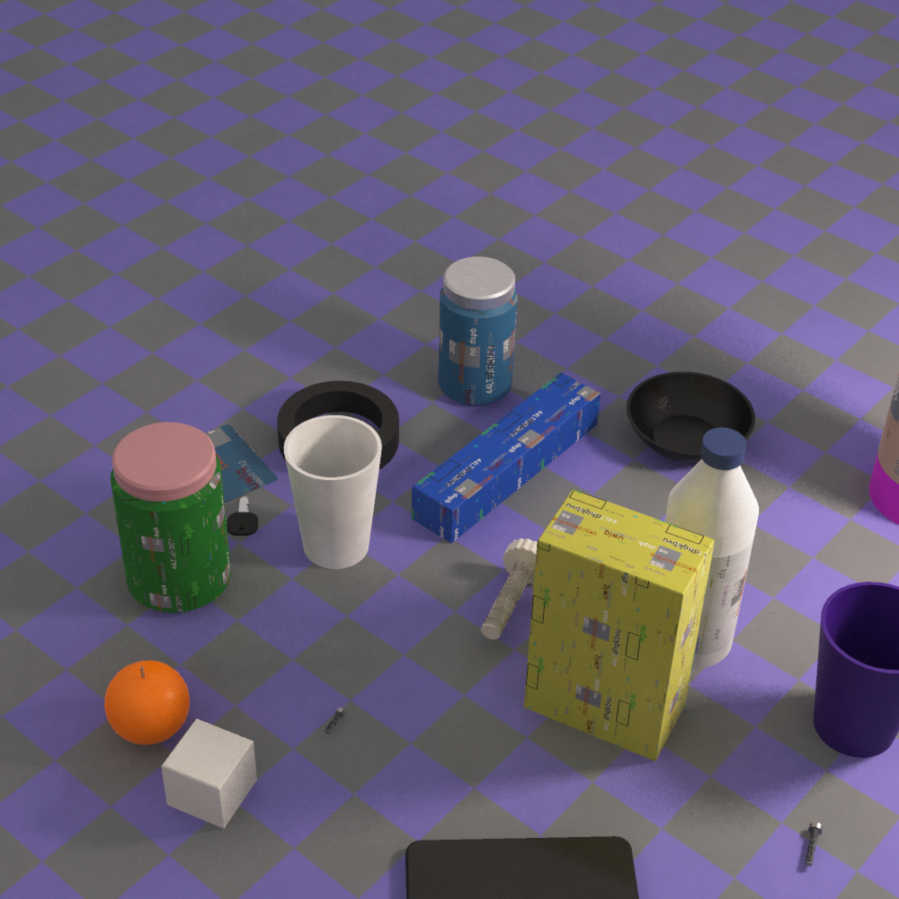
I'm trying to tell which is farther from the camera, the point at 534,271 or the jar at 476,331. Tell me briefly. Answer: the point at 534,271
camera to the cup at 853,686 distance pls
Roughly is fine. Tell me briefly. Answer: Roughly 1.1 metres from the viewpoint.
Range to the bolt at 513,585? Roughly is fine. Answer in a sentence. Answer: It's 1.3 metres away.
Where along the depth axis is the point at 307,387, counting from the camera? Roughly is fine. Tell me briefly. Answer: Maybe 1.4 metres.
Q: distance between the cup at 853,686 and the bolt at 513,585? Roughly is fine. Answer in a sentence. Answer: It's about 0.3 metres.
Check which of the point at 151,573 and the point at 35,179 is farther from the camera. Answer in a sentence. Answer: The point at 35,179 lies farther out.
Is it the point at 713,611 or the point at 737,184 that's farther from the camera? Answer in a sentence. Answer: The point at 737,184 is the farther one.
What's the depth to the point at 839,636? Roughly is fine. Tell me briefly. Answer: Depth: 1.2 metres.
